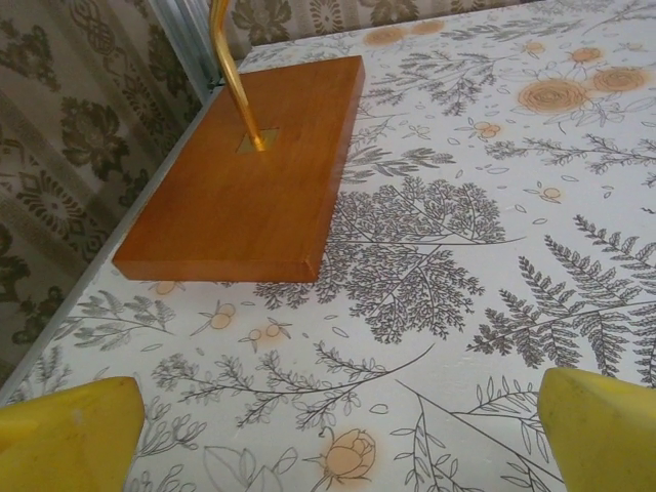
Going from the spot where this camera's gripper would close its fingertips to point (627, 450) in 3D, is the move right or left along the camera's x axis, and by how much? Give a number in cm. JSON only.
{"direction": "right", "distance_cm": 4.8}

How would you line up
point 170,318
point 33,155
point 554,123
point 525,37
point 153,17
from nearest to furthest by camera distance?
point 170,318 → point 554,123 → point 33,155 → point 525,37 → point 153,17

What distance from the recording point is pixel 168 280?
0.230 m

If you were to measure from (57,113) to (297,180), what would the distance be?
0.220m

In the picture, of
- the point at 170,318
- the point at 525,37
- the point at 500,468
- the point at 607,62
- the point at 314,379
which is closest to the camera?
the point at 500,468

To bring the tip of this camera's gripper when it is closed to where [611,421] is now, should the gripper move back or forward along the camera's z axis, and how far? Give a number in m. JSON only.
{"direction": "back", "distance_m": 0.024}

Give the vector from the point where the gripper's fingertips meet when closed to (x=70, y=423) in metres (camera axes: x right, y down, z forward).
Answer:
(-0.049, -0.002, -0.022)

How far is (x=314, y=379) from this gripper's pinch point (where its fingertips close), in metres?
0.081

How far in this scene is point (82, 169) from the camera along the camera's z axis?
0.330 m

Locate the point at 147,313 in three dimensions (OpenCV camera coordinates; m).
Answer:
(-0.102, 0.037, 0.219)

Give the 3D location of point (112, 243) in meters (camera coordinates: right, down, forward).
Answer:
(-0.159, -0.002, 0.287)

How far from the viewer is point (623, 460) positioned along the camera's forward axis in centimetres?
6.7

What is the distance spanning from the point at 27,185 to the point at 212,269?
0.184 m

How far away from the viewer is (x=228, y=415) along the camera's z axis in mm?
169

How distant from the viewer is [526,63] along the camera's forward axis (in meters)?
0.292

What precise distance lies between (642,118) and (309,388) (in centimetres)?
23.8

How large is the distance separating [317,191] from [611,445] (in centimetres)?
17.9

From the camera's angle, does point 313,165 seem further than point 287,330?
Yes

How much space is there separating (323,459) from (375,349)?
0.159ft

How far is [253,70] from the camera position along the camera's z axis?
1.294 ft

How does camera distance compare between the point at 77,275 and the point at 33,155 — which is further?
the point at 77,275

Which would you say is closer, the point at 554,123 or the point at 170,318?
the point at 170,318

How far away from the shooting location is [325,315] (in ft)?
0.626

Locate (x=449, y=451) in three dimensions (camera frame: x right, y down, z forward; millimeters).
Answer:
(42, 73, 142)

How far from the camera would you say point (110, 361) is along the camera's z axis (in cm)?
20.3

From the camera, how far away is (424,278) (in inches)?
7.53

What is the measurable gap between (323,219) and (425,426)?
11.5 centimetres
